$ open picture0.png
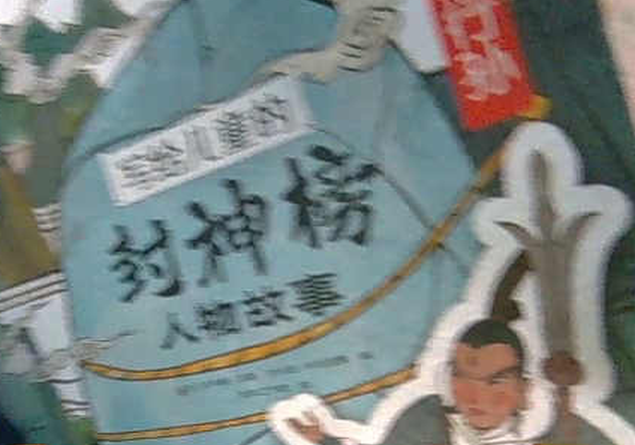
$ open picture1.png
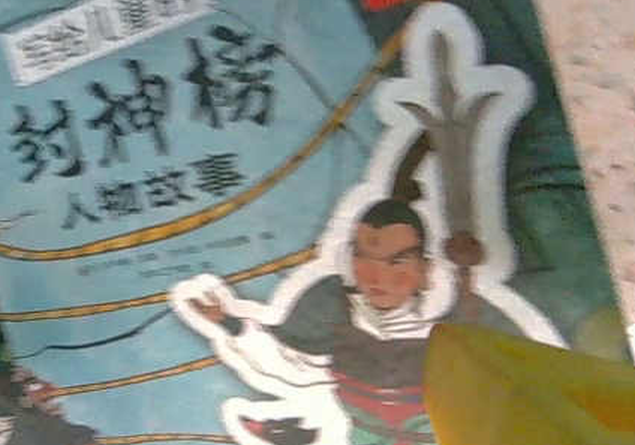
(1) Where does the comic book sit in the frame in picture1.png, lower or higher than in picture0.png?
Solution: Higher.
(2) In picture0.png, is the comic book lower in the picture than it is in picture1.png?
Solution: Yes.
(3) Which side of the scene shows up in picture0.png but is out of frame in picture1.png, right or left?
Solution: Left.
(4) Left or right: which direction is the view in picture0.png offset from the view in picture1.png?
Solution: Left.
